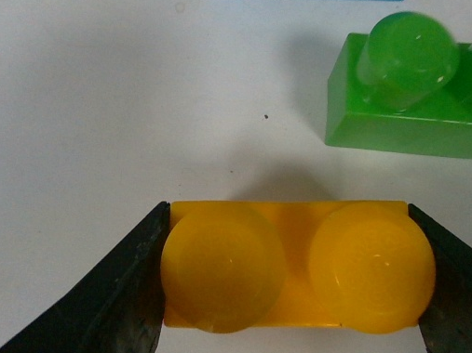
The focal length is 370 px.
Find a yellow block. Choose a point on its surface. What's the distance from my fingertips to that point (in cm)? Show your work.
Where the fingertips would meet: at (287, 216), depth ~ 10.2 cm
Yellow block: at (319, 264), depth ~ 7.6 cm
Forward = object depth - fingertip depth = 7.6 - 10.2 = -2.6 cm
Right of the fingertips ~ 0.4 cm
Down from the fingertips ~ 0.5 cm
Straight-line distance = sqrt(forward**2 + right**2 + down**2) = sqrt((-2.6)**2 + 0.4**2 + 0.5**2) = 2.7 cm
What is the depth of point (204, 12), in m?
0.173
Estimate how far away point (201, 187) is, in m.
0.147
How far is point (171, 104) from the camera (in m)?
0.159
